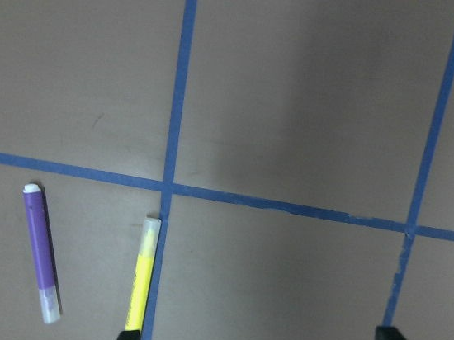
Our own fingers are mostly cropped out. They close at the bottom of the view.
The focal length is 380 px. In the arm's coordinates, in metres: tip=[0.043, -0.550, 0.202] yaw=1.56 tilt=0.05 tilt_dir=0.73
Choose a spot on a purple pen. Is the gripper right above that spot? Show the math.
Purple pen: pixel (34, 201)
Spot straight below the gripper: (232, 225)
Gap right in the picture ~ -0.181 m
Gap up in the picture ~ 0.030 m
Picture right, in the arm's axes = (cos(yaw), sin(yaw)) = (cos(1.56), sin(1.56)) = (0.011, 1.000)
Picture up, in the arm's axes = (-sin(yaw), cos(yaw)) = (-1.000, 0.011)
Move = gap right * picture right + gap up * picture up = -0.181 * (0.011, 1.000) + 0.030 * (-1.000, 0.011) = (-0.032, -0.181) m
Goal = tip + move = (0.043, -0.550) + (-0.032, -0.181) = (0.011, -0.731) m
Length of the move = sqrt((-0.032)**2 + (-0.181)**2) = 0.184 m
Lined up (within 0.02 m)? 0.184 >= 0.02, so no
